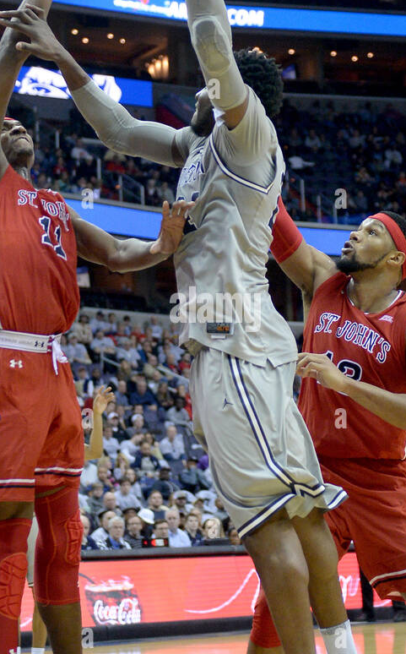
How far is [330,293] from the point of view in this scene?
5.31 meters

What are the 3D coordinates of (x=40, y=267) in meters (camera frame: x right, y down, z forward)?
(-0.60, -0.22, 4.38)

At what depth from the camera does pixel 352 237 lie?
5095mm

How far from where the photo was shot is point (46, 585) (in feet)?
14.8

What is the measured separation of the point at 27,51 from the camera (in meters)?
4.31

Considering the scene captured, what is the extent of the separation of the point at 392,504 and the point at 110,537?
9.96 meters

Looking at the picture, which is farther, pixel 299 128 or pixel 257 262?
pixel 299 128

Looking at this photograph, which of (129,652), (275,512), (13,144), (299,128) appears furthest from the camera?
(299,128)

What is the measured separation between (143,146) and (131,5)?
27.7 metres

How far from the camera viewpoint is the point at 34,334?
14.2 ft

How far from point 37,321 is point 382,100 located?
31.8 meters

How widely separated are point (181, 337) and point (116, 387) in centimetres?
1709

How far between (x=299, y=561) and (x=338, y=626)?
0.36m

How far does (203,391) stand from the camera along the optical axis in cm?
410

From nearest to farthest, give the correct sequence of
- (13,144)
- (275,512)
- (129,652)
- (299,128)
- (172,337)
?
1. (275,512)
2. (13,144)
3. (129,652)
4. (172,337)
5. (299,128)

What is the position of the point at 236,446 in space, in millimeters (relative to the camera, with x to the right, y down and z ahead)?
(113, 401, 3996)

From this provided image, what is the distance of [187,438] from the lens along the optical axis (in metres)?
21.5

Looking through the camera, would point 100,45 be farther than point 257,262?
Yes

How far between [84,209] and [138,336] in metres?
3.69

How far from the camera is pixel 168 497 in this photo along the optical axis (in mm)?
18336

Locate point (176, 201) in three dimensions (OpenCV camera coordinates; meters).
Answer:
(-0.09, -0.44, 4.17)

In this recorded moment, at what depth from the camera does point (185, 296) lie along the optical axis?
426 centimetres

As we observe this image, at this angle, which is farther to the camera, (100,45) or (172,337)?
(100,45)
